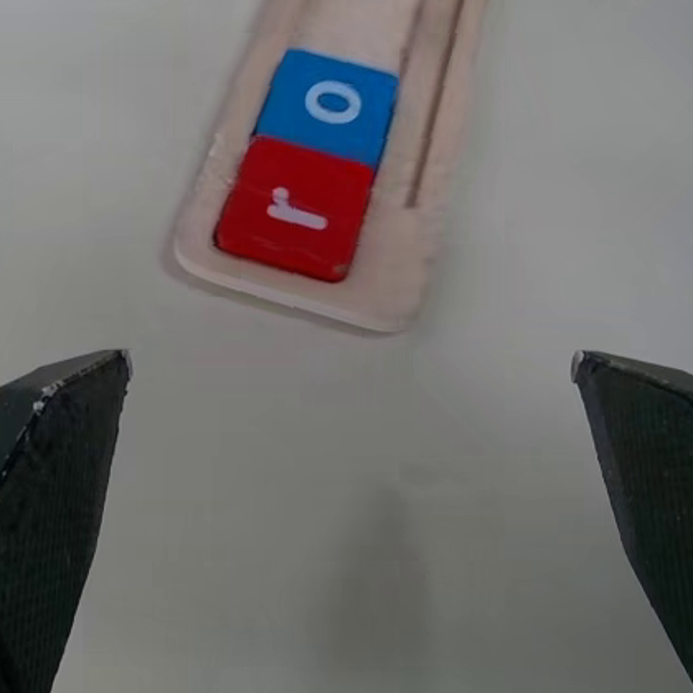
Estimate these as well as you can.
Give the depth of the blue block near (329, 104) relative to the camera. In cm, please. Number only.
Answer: 16.5
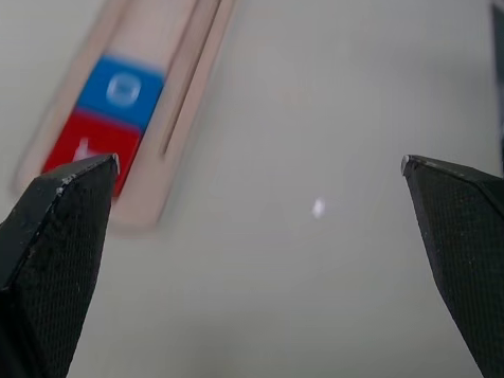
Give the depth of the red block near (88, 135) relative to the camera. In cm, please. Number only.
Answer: 17.2
